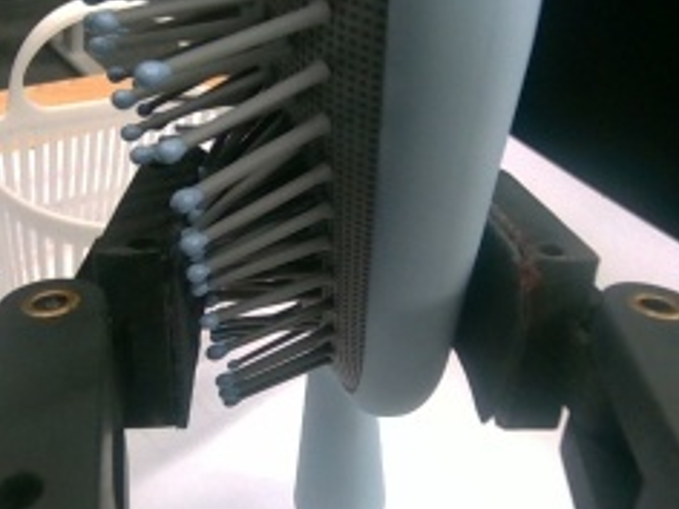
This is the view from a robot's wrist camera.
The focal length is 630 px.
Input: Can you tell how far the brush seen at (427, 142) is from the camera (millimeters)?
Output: Estimated at 74 mm.
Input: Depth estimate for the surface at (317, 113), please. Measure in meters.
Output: About 0.080 m.
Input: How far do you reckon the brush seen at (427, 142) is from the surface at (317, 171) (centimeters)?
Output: Around 1.6 cm.
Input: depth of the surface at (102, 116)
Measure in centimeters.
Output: I'd estimate 28.8 cm.
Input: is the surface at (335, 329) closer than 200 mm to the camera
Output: Yes.
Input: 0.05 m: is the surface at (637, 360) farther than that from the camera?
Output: Yes.
